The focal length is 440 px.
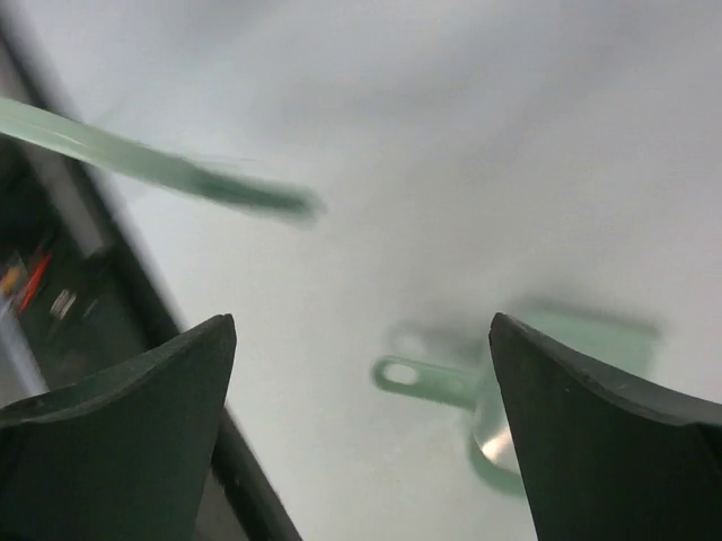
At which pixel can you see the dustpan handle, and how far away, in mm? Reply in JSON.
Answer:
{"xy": [423, 381], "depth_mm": 360}

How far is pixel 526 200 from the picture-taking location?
13.76 inches

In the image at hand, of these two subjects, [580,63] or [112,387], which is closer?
[112,387]

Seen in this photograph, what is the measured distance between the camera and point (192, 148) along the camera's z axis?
411 mm

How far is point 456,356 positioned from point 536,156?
172mm

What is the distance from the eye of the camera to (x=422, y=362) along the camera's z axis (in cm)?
36.1

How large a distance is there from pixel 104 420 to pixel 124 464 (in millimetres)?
12

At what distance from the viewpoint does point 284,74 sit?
395 mm

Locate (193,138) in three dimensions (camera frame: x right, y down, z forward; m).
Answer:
(-0.162, -0.127, 0.411)

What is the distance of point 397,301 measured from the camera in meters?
0.367

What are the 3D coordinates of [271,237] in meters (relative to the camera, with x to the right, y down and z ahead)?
(-0.084, -0.032, 0.391)

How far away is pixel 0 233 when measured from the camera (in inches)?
15.35

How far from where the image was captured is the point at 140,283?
41.7 cm

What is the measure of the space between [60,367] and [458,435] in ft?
1.246

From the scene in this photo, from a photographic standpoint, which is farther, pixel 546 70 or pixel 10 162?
pixel 10 162

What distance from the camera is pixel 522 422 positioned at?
11.8 cm

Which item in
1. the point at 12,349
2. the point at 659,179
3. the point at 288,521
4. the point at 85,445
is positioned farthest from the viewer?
the point at 12,349

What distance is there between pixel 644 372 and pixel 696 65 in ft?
0.768
